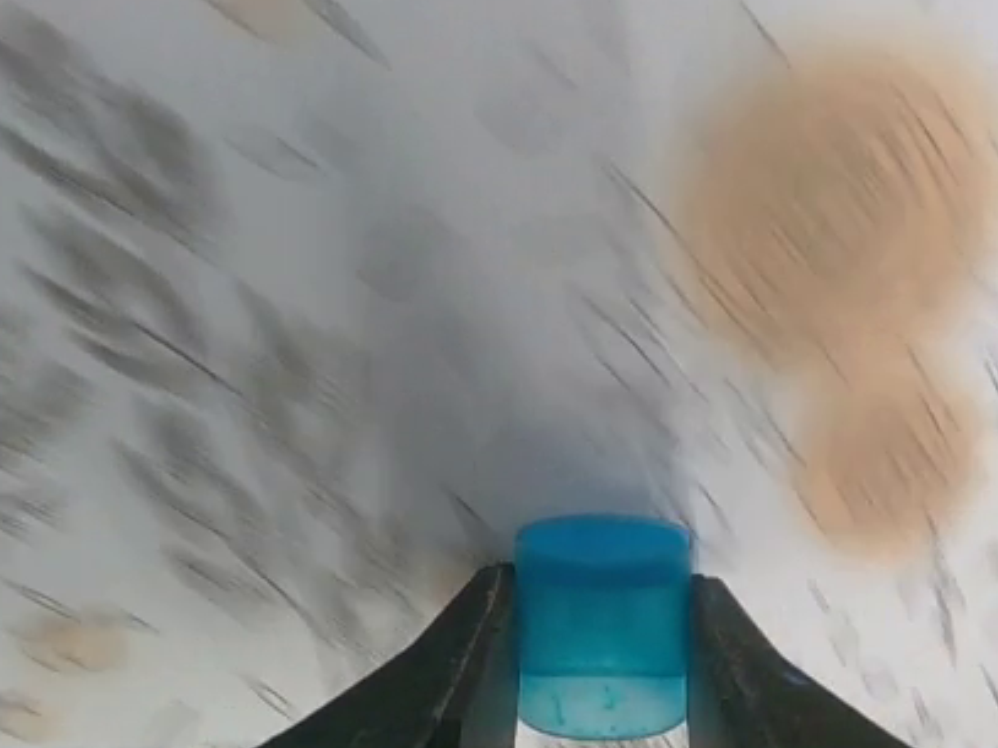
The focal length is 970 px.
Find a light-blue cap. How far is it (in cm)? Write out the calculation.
Pixel: (599, 580)
Endpoints: (603, 516), (603, 739)
Apparent span = 739 − 516 = 223 px
Real span ≈ 3.2 cm
Depth = focal length × real span / apparent span = 970 × 3.2 / 223 = 13.9 cm
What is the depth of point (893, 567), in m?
0.16
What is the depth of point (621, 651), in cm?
13.5
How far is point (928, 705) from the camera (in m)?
0.18
